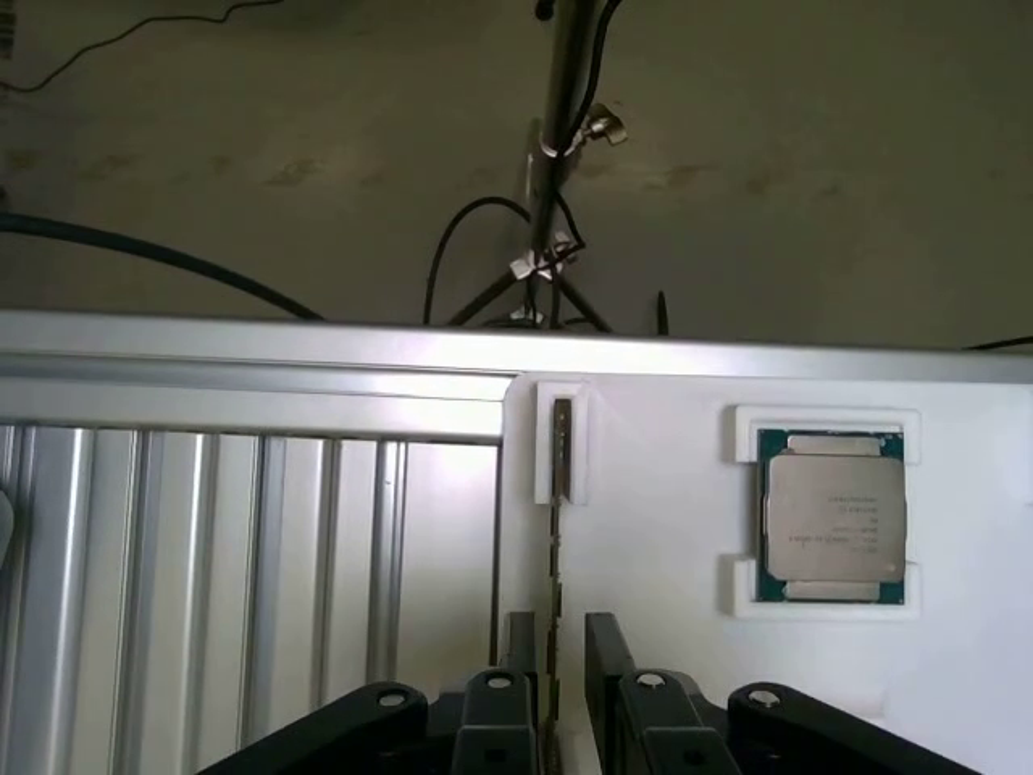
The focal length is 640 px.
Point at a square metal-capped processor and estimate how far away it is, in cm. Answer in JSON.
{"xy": [833, 504], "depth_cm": 18.9}
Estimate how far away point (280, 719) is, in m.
0.20
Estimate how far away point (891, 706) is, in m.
0.20
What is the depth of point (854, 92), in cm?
113.3
